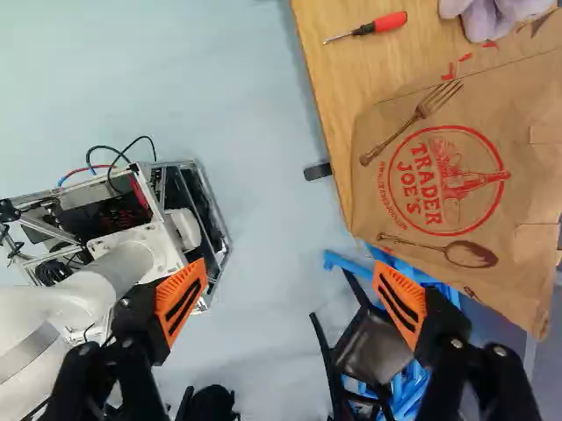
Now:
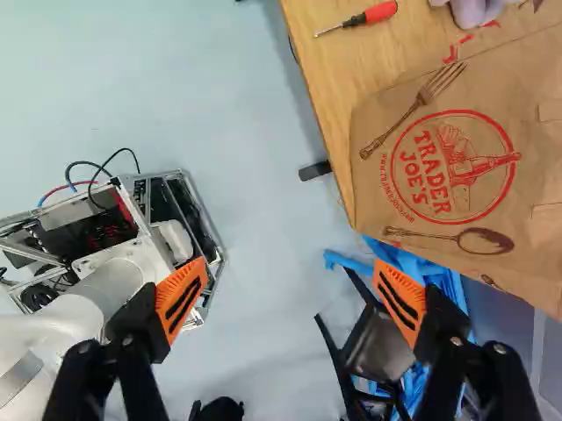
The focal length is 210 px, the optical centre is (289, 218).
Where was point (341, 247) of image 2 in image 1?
[340, 249]
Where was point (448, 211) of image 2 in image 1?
[438, 223]
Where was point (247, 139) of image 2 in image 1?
[255, 135]
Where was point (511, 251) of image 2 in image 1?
[494, 266]
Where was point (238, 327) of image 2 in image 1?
[234, 319]
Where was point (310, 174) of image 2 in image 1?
[314, 174]
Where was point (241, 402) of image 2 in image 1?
[232, 390]
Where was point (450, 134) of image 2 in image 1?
[446, 148]
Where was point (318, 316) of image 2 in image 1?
[313, 314]
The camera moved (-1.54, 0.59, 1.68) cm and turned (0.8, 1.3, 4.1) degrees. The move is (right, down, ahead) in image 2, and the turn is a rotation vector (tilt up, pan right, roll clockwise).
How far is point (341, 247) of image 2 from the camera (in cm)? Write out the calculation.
Same point in image 1: (340, 249)
Lens distortion: small
Without the rotation = (340, 249) rotated by (-0.8, -1.3, -4.1) degrees = (337, 248)
Disparity in x = 337 - 341 = -4 px, too small to triangulate
Estimated depth ≈ 130.3 cm
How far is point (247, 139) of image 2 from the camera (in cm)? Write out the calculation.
Same point in image 1: (255, 135)
Lens distortion: small
Without the rotation = (255, 135) rotated by (-0.8, -1.3, -4.1) degrees = (245, 141)
Disparity in x = 245 - 247 = -2 px, too small to triangulate
Estimated depth ≈ 106.7 cm
